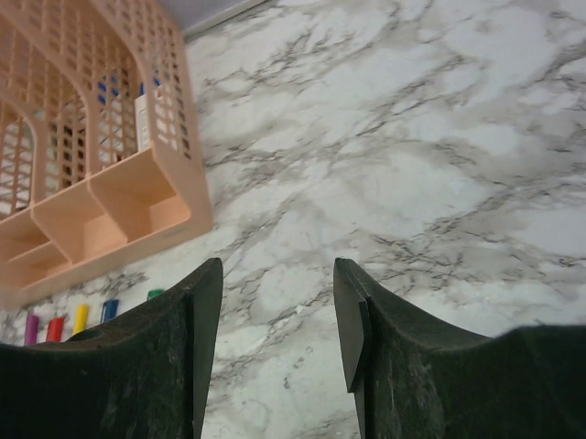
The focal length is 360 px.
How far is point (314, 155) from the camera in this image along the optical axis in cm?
37.7

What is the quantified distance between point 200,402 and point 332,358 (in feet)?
0.72

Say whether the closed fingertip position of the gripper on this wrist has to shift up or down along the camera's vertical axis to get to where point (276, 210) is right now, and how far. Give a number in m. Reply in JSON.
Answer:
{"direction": "up", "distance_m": 0.029}

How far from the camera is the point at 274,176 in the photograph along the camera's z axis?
387mm

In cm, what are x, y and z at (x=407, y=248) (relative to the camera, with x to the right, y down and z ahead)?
(9.9, 2.4, 31.4)

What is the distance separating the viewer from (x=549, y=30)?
325 millimetres

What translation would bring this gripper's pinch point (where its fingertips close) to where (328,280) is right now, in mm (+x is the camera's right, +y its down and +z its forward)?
(38, 36, 183)

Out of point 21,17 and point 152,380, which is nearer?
point 152,380

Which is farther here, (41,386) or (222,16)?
(222,16)

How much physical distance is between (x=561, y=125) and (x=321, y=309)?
0.842 ft

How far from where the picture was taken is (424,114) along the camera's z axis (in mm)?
345

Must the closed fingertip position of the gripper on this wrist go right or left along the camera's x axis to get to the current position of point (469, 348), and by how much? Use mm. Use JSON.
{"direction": "right", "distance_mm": 28}

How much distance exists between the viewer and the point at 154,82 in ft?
1.35

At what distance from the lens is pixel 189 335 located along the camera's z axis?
0.324ft

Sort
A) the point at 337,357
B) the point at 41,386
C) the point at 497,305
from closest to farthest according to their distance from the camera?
the point at 41,386 → the point at 497,305 → the point at 337,357

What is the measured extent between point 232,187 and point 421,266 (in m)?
0.22

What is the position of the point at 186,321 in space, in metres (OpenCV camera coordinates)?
(-0.029, 0.027, 0.095)

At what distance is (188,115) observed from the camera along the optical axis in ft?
1.44

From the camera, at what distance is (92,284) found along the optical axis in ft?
1.43

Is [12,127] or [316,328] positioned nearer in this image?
[316,328]

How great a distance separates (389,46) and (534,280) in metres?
0.27

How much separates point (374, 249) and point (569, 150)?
17.8 centimetres

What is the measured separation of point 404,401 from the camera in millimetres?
62

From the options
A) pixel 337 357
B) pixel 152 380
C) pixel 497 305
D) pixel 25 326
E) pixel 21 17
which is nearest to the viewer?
pixel 152 380

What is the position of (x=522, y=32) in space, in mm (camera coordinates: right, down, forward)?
(213, -177, 334)

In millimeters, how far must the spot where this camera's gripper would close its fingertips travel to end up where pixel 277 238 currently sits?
215

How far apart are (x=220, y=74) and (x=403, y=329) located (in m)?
0.46
